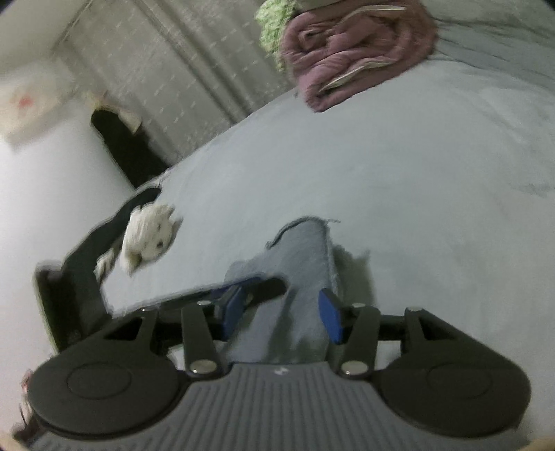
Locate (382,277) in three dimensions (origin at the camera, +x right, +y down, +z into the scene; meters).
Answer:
(0.102, 0.048, 0.237)

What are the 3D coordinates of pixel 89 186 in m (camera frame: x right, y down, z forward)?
(-1.736, -0.393, 1.863)

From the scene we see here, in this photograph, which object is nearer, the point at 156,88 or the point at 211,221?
the point at 211,221

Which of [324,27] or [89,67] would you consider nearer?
[324,27]

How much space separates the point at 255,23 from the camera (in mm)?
1639

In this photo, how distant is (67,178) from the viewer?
5.469 ft

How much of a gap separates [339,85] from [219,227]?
0.52 metres

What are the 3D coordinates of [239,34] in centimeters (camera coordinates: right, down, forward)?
(-33.9, -165.3, 170.5)

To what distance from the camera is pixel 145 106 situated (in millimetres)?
2067

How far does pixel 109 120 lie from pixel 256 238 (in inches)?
98.51

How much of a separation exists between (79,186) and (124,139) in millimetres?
651

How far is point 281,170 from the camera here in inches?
21.48

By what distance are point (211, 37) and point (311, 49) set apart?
1.69m

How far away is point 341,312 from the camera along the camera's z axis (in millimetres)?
96

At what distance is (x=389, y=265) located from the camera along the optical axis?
9.51 inches

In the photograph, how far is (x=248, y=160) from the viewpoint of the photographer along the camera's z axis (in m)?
0.72

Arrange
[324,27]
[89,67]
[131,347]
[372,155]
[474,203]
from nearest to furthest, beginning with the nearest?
[131,347] < [474,203] < [372,155] < [324,27] < [89,67]

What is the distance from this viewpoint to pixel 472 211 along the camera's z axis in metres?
0.21

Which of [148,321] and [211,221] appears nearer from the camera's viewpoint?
[148,321]

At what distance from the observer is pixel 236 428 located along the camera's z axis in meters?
0.04

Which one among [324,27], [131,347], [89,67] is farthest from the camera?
[89,67]

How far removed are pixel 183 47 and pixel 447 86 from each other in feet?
7.24

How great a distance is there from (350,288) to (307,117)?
1.996ft
